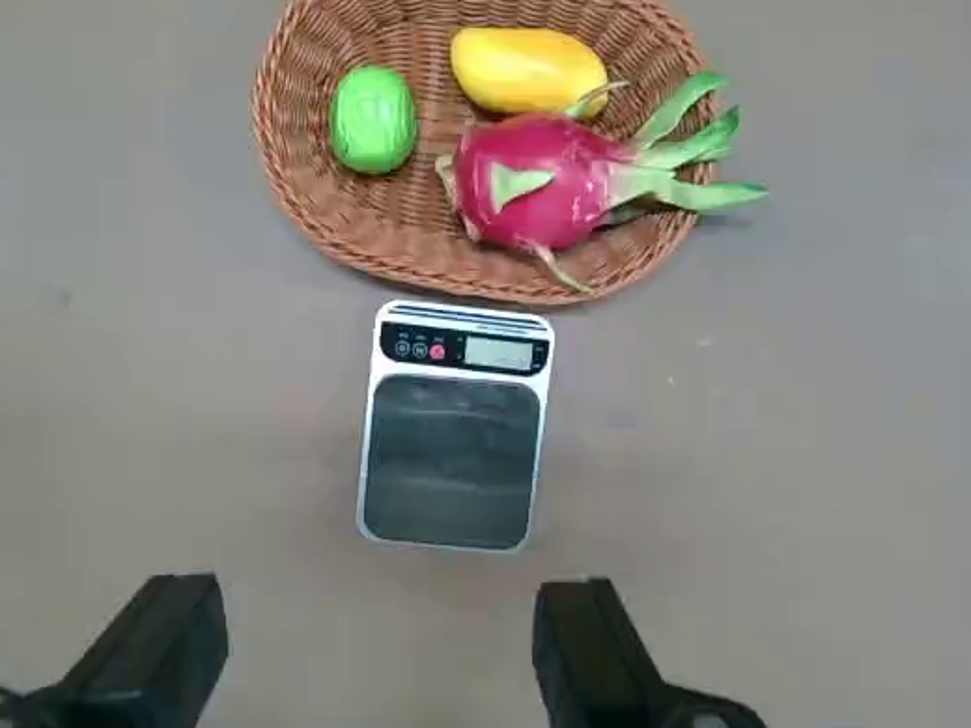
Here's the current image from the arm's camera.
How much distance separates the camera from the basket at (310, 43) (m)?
0.55

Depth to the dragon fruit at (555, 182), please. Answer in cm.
48

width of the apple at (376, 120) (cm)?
6

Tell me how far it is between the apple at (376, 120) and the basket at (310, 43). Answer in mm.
92

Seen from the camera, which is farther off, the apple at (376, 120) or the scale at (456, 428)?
scale

